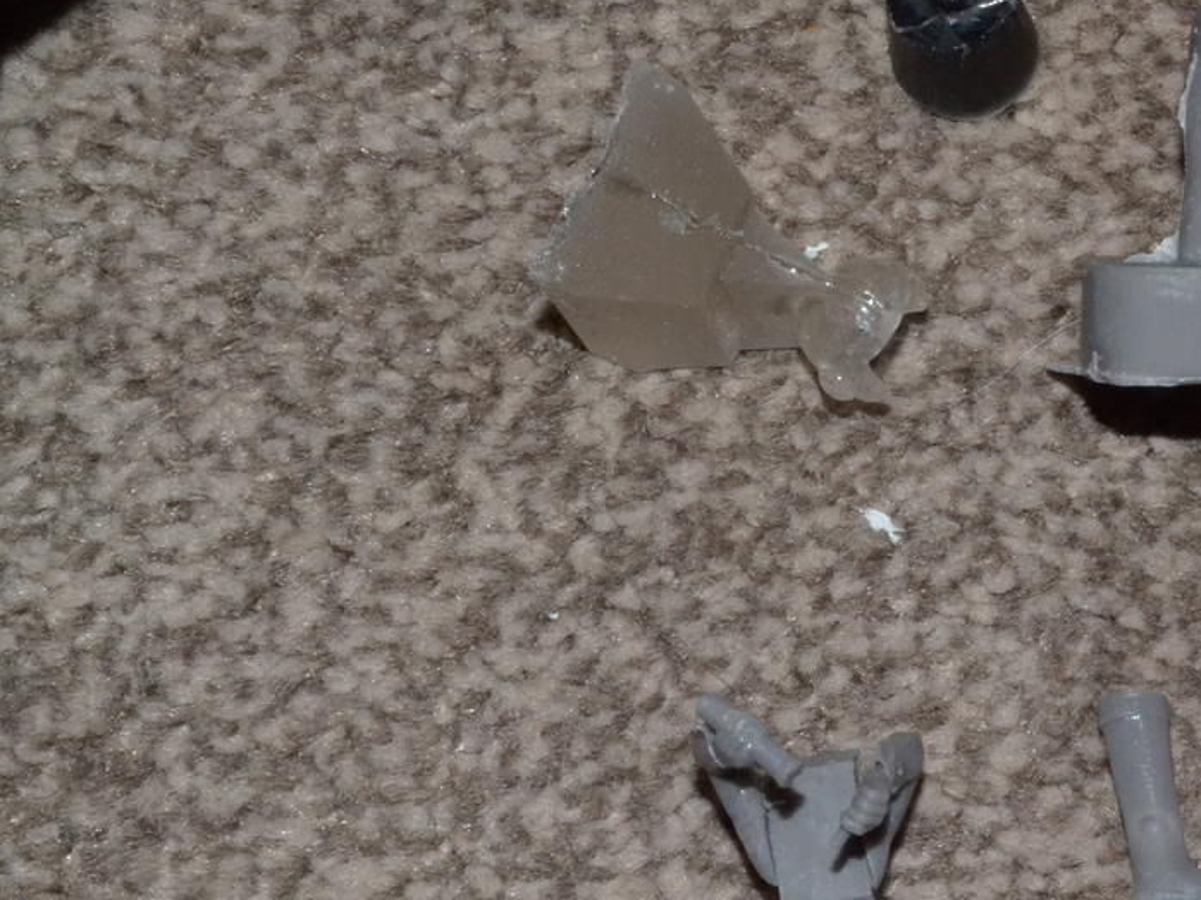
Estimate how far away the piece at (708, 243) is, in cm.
45.0
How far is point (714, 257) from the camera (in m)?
0.443
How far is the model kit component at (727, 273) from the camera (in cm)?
45.0
